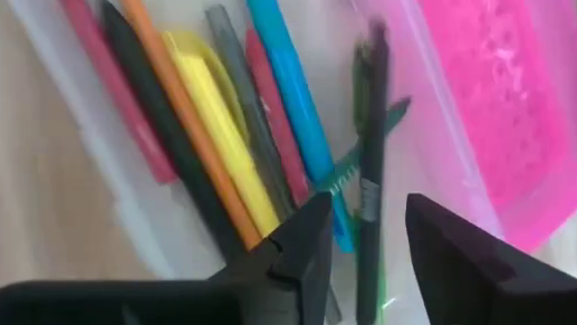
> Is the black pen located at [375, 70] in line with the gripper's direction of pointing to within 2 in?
yes
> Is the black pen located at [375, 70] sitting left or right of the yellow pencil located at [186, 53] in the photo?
right
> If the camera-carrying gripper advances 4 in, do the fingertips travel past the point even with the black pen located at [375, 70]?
yes
